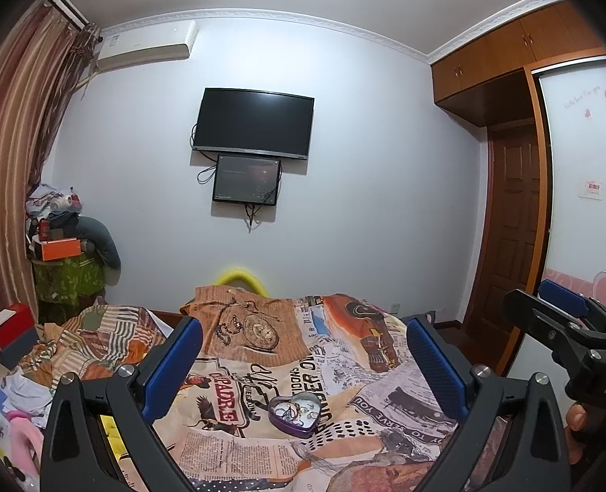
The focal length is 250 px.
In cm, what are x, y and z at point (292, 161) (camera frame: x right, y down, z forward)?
(-7.0, -54.2, 151.0)

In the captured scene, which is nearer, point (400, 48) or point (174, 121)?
point (174, 121)

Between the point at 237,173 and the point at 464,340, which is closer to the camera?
the point at 237,173

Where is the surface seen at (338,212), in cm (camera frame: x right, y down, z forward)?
(23.5, -22.4, 162.4)

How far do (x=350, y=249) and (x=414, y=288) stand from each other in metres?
0.695

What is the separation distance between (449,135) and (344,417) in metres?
2.216

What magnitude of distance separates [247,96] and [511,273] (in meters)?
2.339

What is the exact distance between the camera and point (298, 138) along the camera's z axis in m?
1.430

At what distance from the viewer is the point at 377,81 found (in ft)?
4.970

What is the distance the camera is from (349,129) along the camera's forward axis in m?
1.542

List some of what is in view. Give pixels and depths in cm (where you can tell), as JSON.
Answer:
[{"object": "purple heart-shaped tin", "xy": [294, 416], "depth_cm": 37.1}, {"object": "TV", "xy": [254, 122], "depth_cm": 135.8}, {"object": "wooden door", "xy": [516, 223]}, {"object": "patterned bedspread", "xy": [232, 451], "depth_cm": 27.6}]

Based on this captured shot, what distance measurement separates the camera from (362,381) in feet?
1.538

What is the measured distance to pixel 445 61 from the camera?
4.416ft

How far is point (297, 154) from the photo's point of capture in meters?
1.446

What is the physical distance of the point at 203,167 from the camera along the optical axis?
1.408m

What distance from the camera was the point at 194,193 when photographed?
4.671 feet

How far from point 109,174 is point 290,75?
4.706 ft
